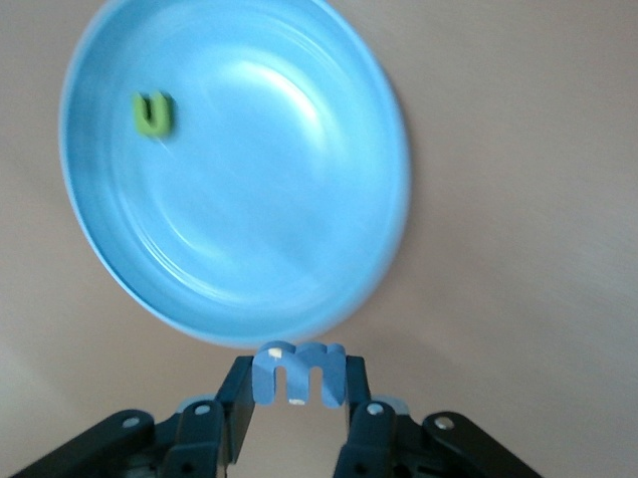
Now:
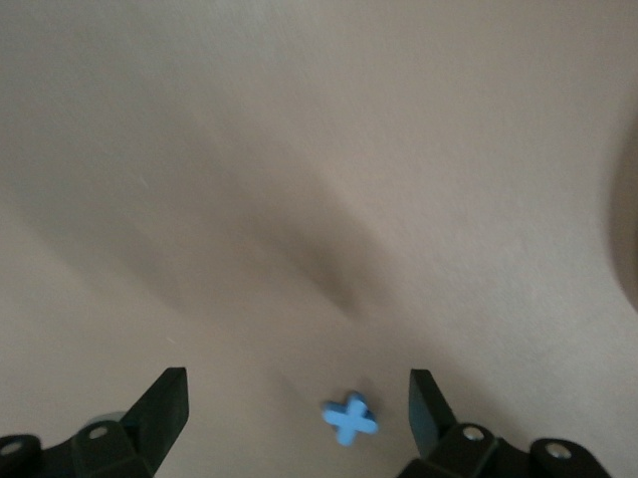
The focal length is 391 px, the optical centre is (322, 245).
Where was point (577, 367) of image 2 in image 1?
out of view
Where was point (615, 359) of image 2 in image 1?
out of view
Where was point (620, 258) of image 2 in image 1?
out of view
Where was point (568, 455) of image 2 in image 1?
on the gripper
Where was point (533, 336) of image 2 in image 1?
out of view
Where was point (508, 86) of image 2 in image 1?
out of view
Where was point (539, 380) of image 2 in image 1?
out of view
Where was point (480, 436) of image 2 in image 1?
on the gripper
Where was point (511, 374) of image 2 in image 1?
out of view
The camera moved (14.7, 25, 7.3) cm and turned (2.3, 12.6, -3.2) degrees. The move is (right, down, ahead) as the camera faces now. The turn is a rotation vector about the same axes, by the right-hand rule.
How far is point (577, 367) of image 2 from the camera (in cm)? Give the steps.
In image 1: out of view, so can't triangulate
Depth ≈ 20.5 cm
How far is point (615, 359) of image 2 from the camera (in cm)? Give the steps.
In image 1: out of view, so can't triangulate
Depth ≈ 20.3 cm
